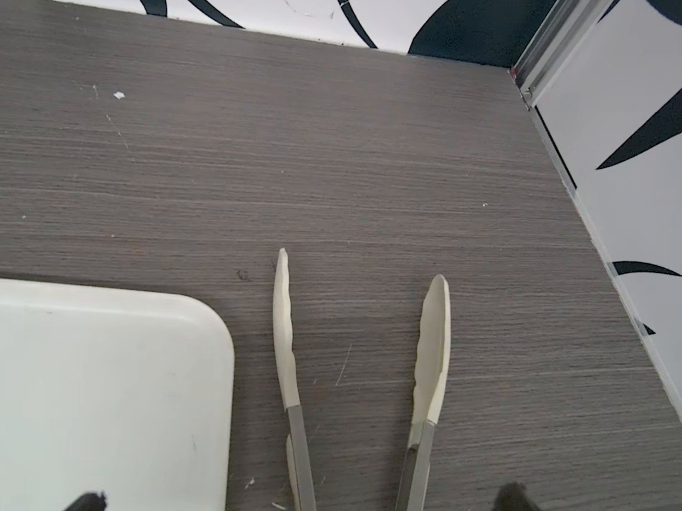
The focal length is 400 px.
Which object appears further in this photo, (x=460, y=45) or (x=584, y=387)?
(x=460, y=45)

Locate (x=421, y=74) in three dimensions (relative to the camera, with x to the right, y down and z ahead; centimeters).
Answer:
(7.9, -17.3, 43.8)

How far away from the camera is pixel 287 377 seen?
0.21 metres

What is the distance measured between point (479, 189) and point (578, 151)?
18.4 cm

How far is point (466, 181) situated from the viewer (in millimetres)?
370

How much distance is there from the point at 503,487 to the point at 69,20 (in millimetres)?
469

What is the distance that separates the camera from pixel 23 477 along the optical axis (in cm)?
16.7

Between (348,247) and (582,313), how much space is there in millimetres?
186

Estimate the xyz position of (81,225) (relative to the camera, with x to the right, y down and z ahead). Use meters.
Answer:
(-0.166, -0.017, 0.244)

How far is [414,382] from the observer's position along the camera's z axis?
0.25 metres

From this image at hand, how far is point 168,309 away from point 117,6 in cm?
33.1

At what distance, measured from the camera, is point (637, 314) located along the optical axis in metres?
0.40

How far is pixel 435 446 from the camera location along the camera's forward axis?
0.768 ft

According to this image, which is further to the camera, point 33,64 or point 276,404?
point 33,64

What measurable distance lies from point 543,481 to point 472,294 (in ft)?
0.39

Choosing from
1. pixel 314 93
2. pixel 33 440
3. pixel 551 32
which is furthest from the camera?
pixel 551 32

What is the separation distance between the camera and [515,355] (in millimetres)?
284

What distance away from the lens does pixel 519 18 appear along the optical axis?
0.48m

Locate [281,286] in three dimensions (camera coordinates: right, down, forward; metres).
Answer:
(-0.038, 0.019, 0.242)

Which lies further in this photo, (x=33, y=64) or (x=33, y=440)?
(x=33, y=64)

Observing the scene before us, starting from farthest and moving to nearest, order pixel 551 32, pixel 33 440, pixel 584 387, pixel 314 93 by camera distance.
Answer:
pixel 551 32 > pixel 314 93 > pixel 584 387 > pixel 33 440

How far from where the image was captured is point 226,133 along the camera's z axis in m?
0.32

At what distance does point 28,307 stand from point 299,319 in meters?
0.15
